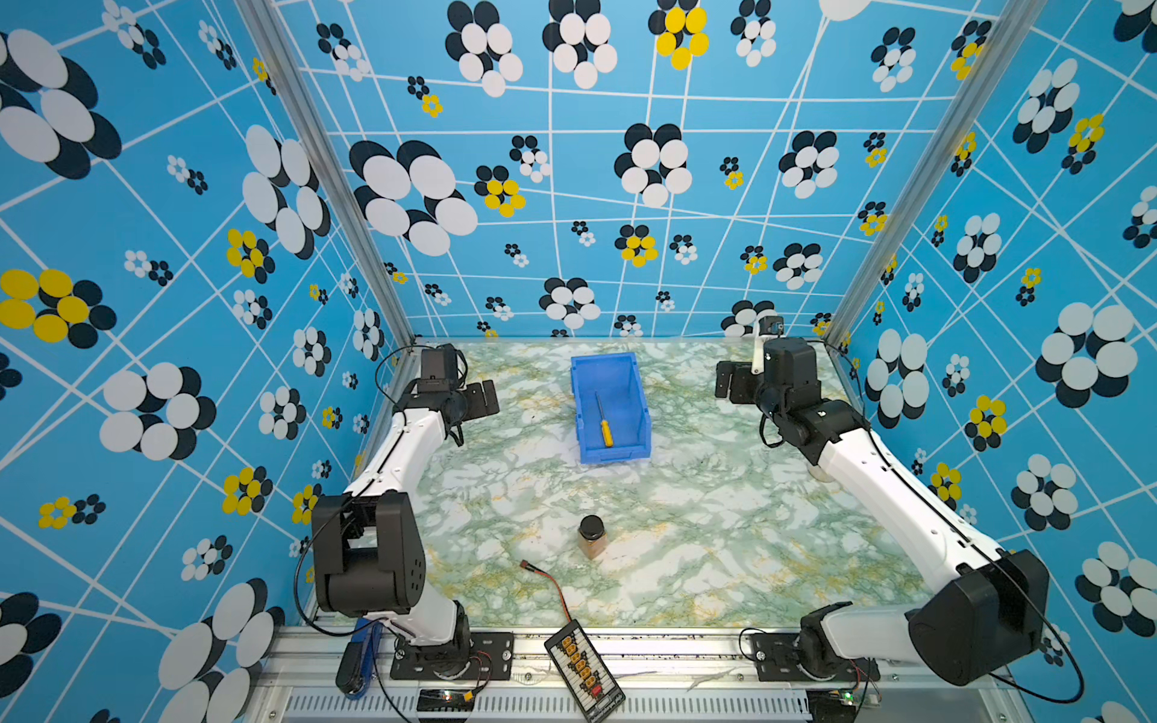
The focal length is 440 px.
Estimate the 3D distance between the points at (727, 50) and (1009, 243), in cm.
57.1
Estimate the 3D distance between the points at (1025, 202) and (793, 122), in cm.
39.5
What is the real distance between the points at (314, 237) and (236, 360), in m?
0.30
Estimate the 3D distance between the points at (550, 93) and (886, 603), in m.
1.11
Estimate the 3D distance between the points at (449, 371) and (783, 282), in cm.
85.2
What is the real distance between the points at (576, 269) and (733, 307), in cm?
43.6
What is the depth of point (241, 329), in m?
0.70
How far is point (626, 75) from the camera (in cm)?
78.7
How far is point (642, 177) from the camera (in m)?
0.92
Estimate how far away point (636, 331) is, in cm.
125.1
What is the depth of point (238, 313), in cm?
69.2
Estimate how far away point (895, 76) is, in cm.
77.9
